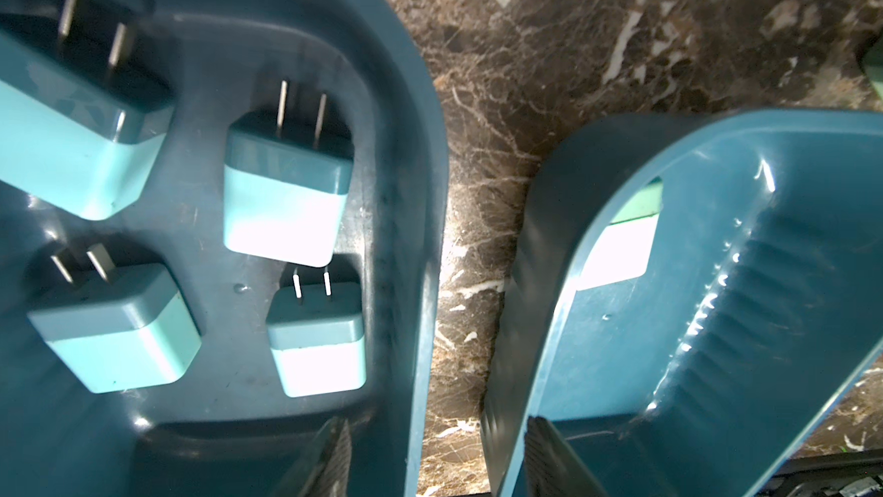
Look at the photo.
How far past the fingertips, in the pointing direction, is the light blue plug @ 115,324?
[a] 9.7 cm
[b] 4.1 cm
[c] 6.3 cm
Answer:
b
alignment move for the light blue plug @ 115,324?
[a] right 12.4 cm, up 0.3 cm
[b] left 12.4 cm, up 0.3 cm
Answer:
b
